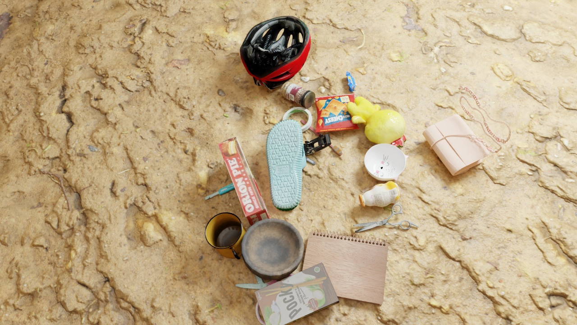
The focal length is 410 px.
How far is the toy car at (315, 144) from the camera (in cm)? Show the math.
Edge pixels: (304, 149), (330, 137)
Actual span ≈ 8.6 cm
Span in the image = √((330 − 304)² + (149 − 137)²) = 29 px
Distance = focal length × actual span / span in the image = 410 × 8.6 / 29 = 121.6 cm
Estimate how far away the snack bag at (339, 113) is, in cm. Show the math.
Edge pixels: (315, 126), (358, 126)
Actual span ≈ 13.4 cm
Span in the image = 358 − 315 = 43 px
Distance = focal length × actual span / span in the image = 410 × 13.4 / 43 = 127.8 cm
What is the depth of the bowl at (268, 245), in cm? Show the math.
Edge pixels: (241, 249), (304, 249)
Actual span ≈ 16.4 cm
Span in the image = 304 − 241 = 63 px
Distance = focal length × actual span / span in the image = 410 × 16.4 / 63 = 106.7 cm
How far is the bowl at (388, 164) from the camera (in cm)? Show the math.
Edge pixels: (364, 162), (406, 162)
Actual span ≈ 12.1 cm
Span in the image = 406 − 364 = 42 px
Distance = focal length × actual span / span in the image = 410 × 12.1 / 42 = 118.1 cm
